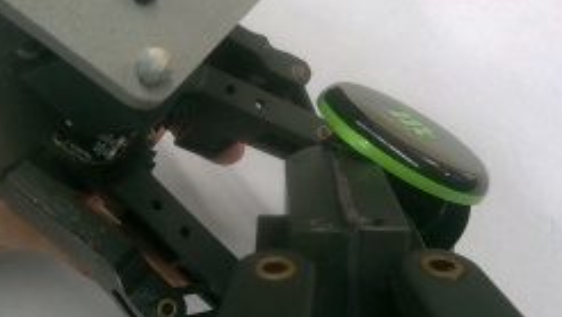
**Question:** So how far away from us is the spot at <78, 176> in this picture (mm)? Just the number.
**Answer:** 101

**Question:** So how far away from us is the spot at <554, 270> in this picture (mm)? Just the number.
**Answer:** 205

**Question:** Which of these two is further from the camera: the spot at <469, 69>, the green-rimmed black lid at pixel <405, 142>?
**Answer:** spot at <469, 69>

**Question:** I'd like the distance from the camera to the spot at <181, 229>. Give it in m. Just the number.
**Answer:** 0.111

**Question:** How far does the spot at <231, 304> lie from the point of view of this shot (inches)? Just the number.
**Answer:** 3.0

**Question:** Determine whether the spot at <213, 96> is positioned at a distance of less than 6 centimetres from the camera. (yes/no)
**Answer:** No

